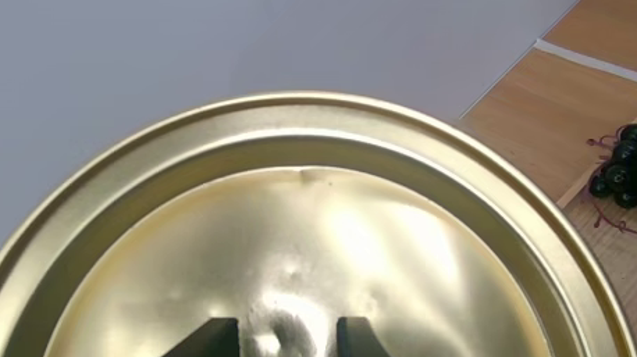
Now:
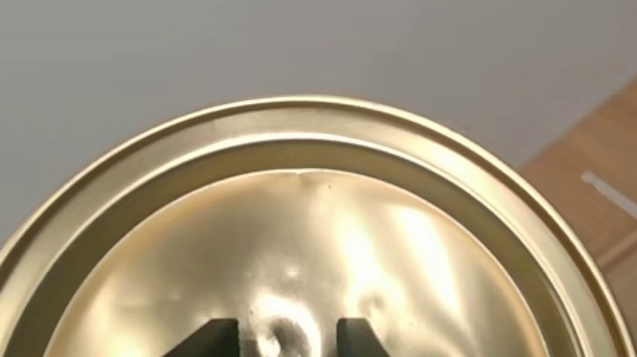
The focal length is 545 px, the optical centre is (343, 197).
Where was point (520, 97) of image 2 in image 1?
[401, 93]
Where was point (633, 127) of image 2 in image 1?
[522, 113]
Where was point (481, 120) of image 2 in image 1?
hidden
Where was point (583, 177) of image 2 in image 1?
hidden
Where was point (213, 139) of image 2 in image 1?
moved
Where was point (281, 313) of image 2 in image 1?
moved
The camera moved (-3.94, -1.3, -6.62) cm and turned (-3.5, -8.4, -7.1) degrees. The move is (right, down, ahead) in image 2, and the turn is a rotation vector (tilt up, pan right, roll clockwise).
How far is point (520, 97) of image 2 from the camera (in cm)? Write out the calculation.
Same point in image 1: (401, 93)
Lens distortion: small
Corrected for the turn = (401, 93) rotated by (3.5, 8.4, 7.1) degrees = (500, 68)
Shift in y = 68 - 97 = -29 px
Pixels from centre = 68 - 197 = -129 px
Depth = (focal length · move down - pixels from centre · move ahead) / shift = (545 · (-1.3) - (-129) · (-6.62)) / (-29) = (-708.5 - 853.98) / (-29) = -1562.48 / (-29) = 53.9 cm
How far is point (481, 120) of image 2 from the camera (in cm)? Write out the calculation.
Same point in image 1: hidden, so can't triangulate
Estimated depth ≈ 53.1 cm
